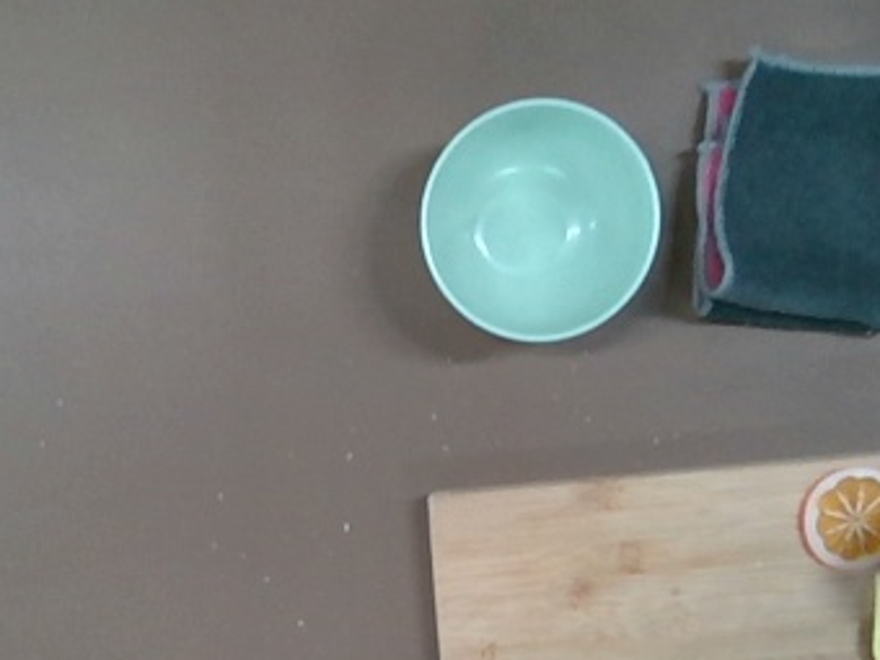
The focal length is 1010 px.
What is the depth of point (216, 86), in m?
0.553
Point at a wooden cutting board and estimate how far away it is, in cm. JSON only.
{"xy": [650, 656], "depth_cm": 56.9}
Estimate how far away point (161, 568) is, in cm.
58.7
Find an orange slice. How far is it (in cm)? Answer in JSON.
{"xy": [852, 508], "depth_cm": 55.1}
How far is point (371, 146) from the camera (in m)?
0.554
